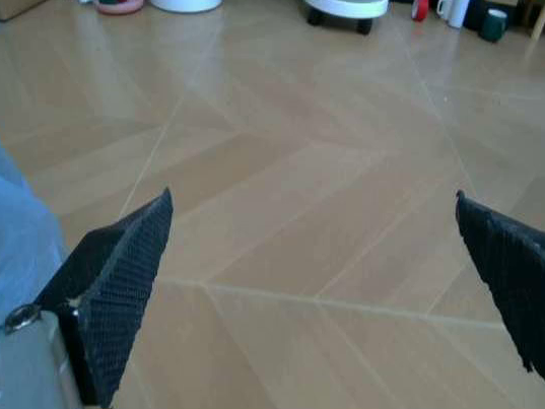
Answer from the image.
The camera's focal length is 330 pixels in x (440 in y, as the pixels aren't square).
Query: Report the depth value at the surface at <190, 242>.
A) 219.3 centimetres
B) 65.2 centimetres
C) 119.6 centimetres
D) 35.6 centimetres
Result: B
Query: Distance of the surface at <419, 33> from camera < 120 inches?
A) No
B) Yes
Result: B
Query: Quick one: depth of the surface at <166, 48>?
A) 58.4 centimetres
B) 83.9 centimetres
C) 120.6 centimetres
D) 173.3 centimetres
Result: C
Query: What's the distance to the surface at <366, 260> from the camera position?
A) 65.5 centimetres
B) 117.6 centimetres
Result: A
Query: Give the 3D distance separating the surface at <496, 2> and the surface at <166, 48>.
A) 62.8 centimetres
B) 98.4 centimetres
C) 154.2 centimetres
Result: C
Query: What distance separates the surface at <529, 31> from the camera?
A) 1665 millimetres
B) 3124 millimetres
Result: A
